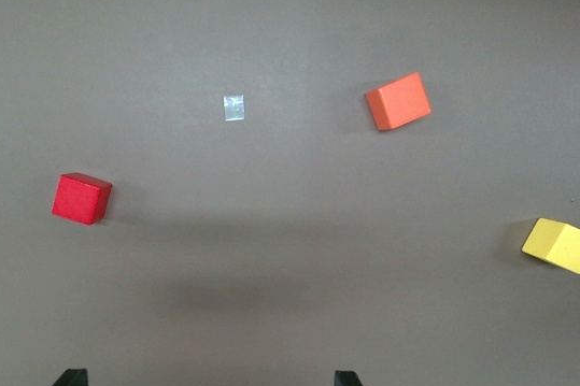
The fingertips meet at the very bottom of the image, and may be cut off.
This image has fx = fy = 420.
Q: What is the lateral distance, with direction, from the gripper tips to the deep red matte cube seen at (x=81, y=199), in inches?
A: 6.9in to the left.
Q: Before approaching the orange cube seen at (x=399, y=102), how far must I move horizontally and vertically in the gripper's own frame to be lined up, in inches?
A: 7.6in to the right, 6.8in up.
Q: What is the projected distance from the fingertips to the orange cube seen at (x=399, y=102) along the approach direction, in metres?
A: ~0.327m.
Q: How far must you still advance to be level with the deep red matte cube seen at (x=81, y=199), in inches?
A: ~13.0in.
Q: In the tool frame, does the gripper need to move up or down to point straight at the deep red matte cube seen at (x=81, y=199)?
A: Up.
